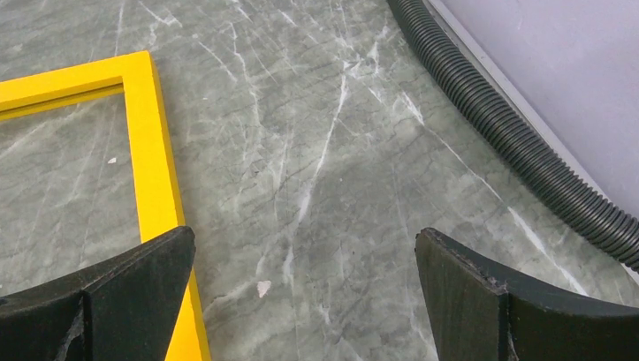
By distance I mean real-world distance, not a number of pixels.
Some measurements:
Euclidean distance pixel (314, 152) to pixel (97, 54): 19.7 centimeters.
nearer to lens (pixel (314, 152) / pixel (97, 54)): Pixel (314, 152).
pixel (73, 194) camera distance: 23.9 centimeters.
dist pixel (373, 228) to pixel (225, 216): 8.9 centimeters.
sensor-to-pixel (225, 216) distance: 23.2 centimeters.
pixel (73, 194)–pixel (613, 147) distance: 35.5 centimeters.
